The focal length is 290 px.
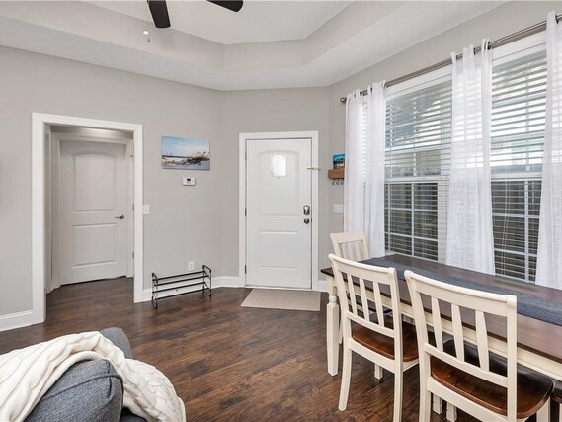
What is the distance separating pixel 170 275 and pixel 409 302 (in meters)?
2.92

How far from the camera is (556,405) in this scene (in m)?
1.75

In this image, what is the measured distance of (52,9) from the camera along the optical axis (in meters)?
2.41

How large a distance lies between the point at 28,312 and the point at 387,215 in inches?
144

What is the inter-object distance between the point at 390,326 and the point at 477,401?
0.60 meters

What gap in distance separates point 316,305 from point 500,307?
7.78 feet

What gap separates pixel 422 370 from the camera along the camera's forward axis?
1397 mm

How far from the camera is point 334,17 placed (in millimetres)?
2710

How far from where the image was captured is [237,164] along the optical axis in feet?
12.8

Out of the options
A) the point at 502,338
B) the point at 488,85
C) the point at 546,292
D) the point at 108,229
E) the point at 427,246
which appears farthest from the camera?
the point at 108,229

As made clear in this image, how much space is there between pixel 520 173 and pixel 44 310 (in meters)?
4.28

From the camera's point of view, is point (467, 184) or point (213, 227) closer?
point (467, 184)

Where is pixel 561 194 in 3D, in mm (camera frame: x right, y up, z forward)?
(1642, 98, 1687)

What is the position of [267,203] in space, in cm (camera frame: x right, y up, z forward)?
(-18, 10, 388)

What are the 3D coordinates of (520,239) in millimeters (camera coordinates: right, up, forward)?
(1672, -201, 2018)

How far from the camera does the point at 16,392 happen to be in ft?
1.89

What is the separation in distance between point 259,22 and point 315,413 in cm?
323

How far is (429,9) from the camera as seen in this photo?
2188 millimetres

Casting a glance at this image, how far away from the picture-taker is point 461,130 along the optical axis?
220cm

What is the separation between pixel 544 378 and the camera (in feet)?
4.65

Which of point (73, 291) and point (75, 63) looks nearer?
point (75, 63)

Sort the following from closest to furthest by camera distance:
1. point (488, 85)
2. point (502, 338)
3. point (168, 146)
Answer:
point (502, 338) < point (488, 85) < point (168, 146)

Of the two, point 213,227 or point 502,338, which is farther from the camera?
point 213,227
